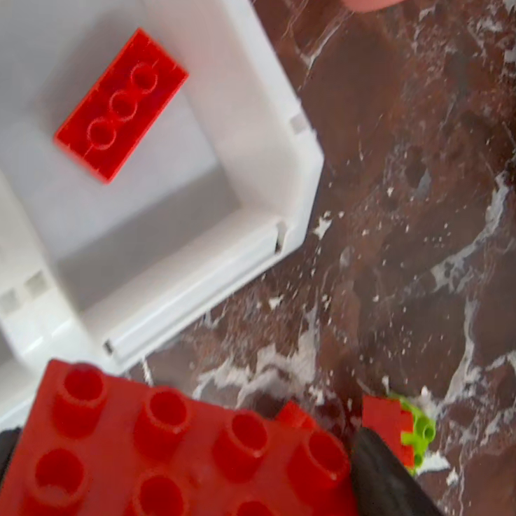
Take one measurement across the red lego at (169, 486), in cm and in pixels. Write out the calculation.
Actual span ≈ 5.9 cm
Edge pixels: (1, 486), (350, 486)
Span in the image = 350 − 1 = 349 px
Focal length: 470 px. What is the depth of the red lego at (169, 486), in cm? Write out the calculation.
Distance = focal length × actual span ÷ span in the image = 470 × 5.9 ÷ 349 = 7.9 cm
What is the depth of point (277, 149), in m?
0.194
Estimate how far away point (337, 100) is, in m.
0.281
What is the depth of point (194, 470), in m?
0.080
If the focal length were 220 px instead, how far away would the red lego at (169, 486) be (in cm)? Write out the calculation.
Distance = focal length × actual span ÷ span in the image = 220 × 5.9 ÷ 349 = 3.7 cm
